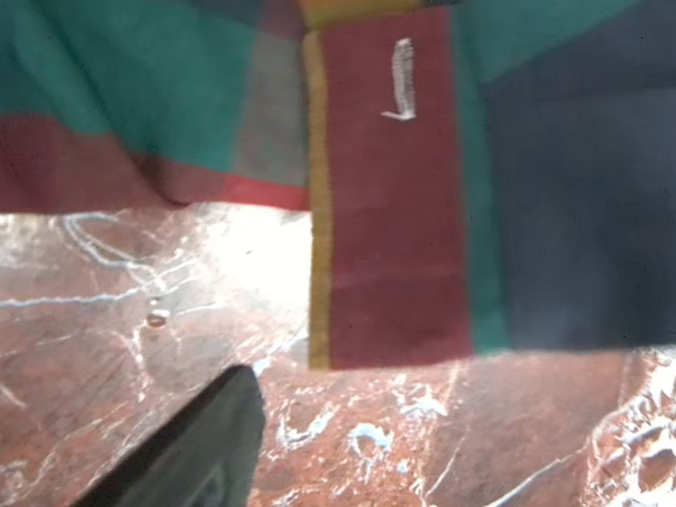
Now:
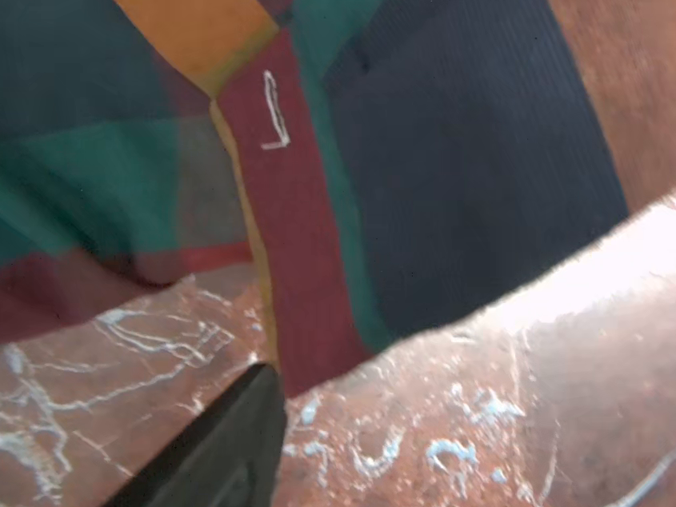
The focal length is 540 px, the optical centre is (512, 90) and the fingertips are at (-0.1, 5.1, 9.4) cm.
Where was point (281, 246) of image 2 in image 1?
[383, 218]
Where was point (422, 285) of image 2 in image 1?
[558, 315]
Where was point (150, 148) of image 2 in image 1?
[222, 51]
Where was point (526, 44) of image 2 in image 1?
out of view
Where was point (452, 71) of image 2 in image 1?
[643, 145]
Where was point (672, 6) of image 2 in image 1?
out of view
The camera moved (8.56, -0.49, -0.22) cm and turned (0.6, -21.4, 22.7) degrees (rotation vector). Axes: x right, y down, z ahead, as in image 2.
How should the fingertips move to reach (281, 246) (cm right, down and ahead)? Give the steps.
In image 1: (383, 218)
Lens distortion: small
With the camera's turn undone = (383, 218) rotated by (-0.6, 21.4, -22.7) degrees = (643, 224)
Disparity in x = 643 − 281 = 362 px
Pixels from centre = 643 − 512 = 131 px
Depth = (focal length × move right − pixels from centre × move ahead) ÷ disparity = (540 × 8.56 − 131 × (-0.22)) ÷ 362 = (4622.4 − (-28.82)) ÷ 362 = 4651.22 ÷ 362 = 12.8 cm
Right of the camera ≈ -5.5 cm
Down from the camera ≈ 3.5 cm
From the fingertips = (right, down, depth) − fingertips = (-5.5, 3.5, 12.8) − (-0.1, 5.1, 9.4) = (-5.4, -1.6, 3.4) cm
Is that point where the fingertips would close? no
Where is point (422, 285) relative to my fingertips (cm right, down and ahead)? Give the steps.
In image 1: (558, 315)
Lens distortion: small
With the camera's turn undone = (558, 315) rotated by (-0.6, 21.4, -22.7) degrees = (877, 271)
Disparity in x = 877 − 422 = 455 px
Pixels from centre = 877 − 512 = 365 px
Depth = (focal length × move right − pixels from centre × move ahead) ÷ disparity = (540 × 8.56 − 365 × (-0.22)) ÷ 455 = (4622.4 − (-80.3)) ÷ 455 = 4702.7 ÷ 455 = 10.3 cm
Right of the camera ≈ -1.7 cm
Down from the camera ≈ 3.5 cm
From the fingertips = (right, down, depth) − fingertips = (-1.7, 3.5, 10.3) − (-0.1, 5.1, 9.4) = (-1.6, -1.6, 0.9) cm
Is that point where the fingertips would close? no
